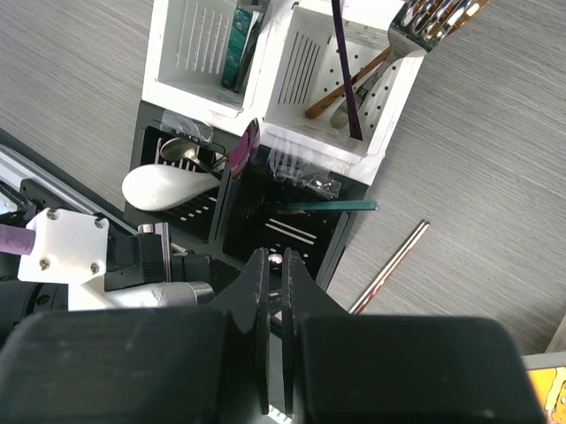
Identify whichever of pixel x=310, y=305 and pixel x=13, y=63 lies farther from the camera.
pixel x=13, y=63
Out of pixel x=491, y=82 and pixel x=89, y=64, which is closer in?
pixel x=491, y=82
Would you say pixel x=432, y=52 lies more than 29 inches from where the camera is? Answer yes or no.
no
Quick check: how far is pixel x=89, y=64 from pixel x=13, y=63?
5.2 inches
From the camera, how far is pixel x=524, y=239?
12.7 inches
